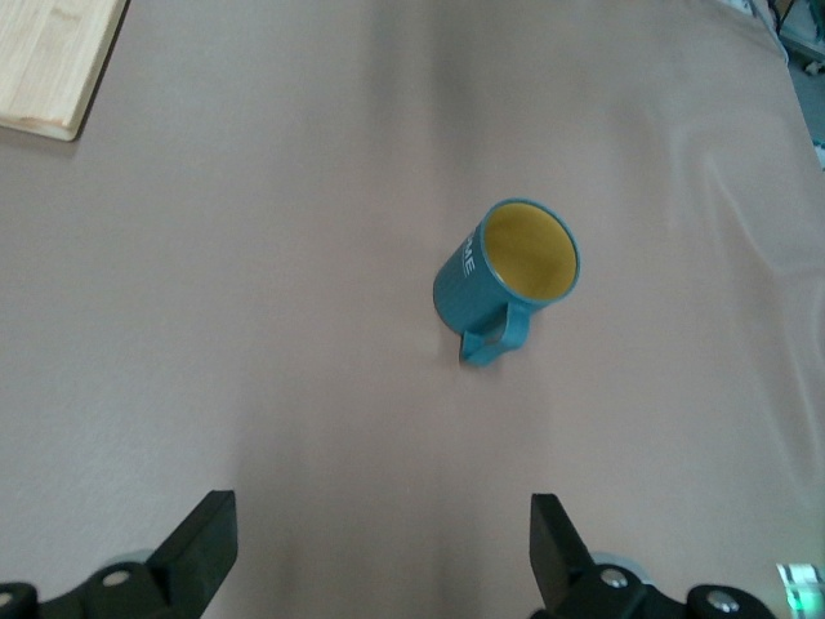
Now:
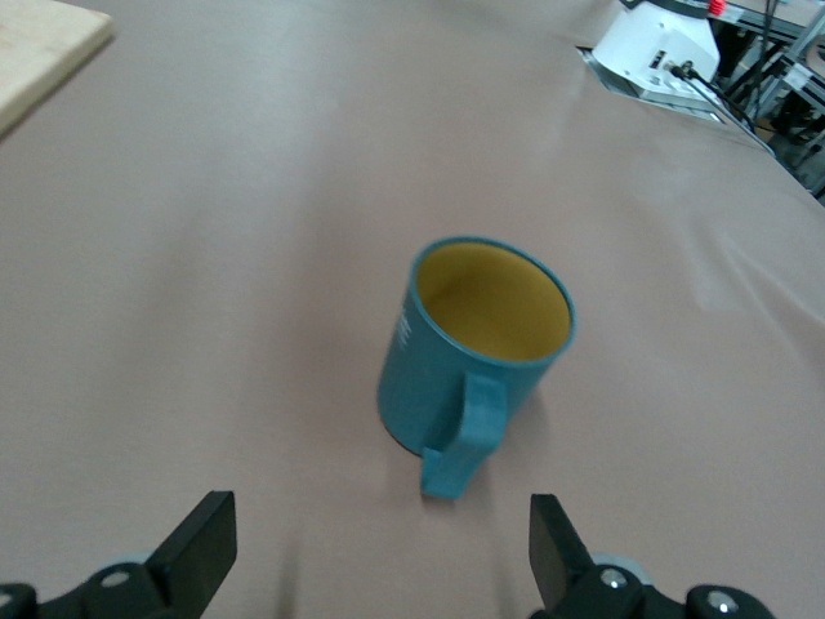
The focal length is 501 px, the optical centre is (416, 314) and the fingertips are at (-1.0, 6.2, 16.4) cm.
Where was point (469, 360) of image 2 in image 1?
[512, 297]
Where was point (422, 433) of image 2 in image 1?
[467, 323]
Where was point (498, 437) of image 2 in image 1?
[522, 341]
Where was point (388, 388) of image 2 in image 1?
[447, 291]
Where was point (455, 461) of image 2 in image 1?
[492, 350]
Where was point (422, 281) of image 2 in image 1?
[486, 232]
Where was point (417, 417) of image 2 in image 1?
[465, 314]
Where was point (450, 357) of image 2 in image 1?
[499, 291]
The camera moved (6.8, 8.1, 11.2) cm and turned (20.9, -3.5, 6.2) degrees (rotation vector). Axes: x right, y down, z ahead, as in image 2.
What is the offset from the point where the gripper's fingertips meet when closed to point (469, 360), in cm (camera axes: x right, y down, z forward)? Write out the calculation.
Match in image 1: (512, 297)
Lens distortion: small
With the camera's turn undone = (512, 297) rotated by (-20.9, 3.5, -6.2) degrees = (558, 474)
Disparity in y = 474 − 360 = 114 px
Pixels from centre = 474 − 314 = 160 px
Depth = (focal length × move down − pixels from centre × move ahead) / disparity = (501 × 8.1 − 160 × 11.2) / 114 = (4058.1 − 1792) / 114 = 2266.1 / 114 = 19.9 cm
Right of the camera = (x − centre x) × depth / focal length = (469 − 416) × 19.9 / 501 = 2.1 cm
Down from the camera = (y − centre y) × depth / focal length = (360 − 314) × 19.9 / 501 = 1.8 cm
From the fingertips = (right, down, depth) − fingertips = (2.1, 1.8, 19.9) − (-1.0, 6.2, 16.4) = (3.1, -4.4, 3.5) cm
Between the fingers? no
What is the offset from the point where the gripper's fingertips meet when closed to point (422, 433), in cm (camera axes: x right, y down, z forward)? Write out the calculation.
Match in image 1: (467, 323)
Lens distortion: small
With the camera's turn undone = (467, 323) rotated by (-20.9, 3.5, -6.2) degrees = (515, 508)
Disparity in x = 515 − 422 = 93 px
Pixels from centre = 515 − 416 = 99 px
Depth = (focal length × move right − pixels from centre × move ahead) / disparity = (501 × 6.8 − 99 × 11.2) / 93 = (3406.8 − 1108.8) / 93 = 2298 / 93 = 24.7 cm
Right of the camera = (x − centre x) × depth / focal length = (422 − 416) × 24.7 / 501 = 0.3 cm
Down from the camera = (y − centre y) × depth / focal length = (433 − 314) × 24.7 / 501 = 5.9 cm
From the fingertips = (right, down, depth) − fingertips = (0.3, 5.9, 24.7) − (-1.0, 6.2, 16.4) = (1.3, -0.3, 8.3) cm
Between the fingers? no
